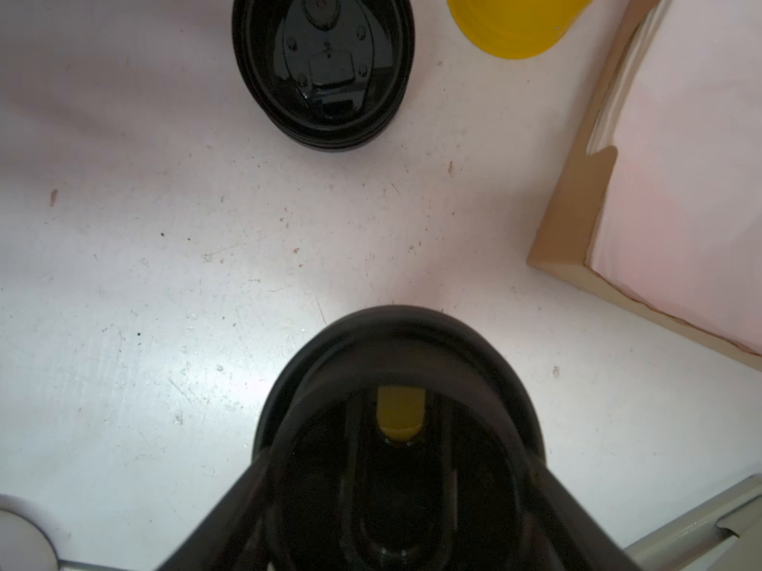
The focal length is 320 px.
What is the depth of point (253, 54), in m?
0.17
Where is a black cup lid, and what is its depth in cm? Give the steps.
Pixel: (322, 50)
Endpoints: (241, 72), (408, 72)
Apparent size = 408 − 241 = 167 px
True size ≈ 8.9 cm
Depth = focal length × true size ÷ apparent size = 320 × 8.9 ÷ 167 = 17.1 cm
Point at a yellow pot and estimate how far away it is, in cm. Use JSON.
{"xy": [514, 26], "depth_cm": 19.0}
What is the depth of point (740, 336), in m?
0.19
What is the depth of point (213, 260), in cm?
20.9
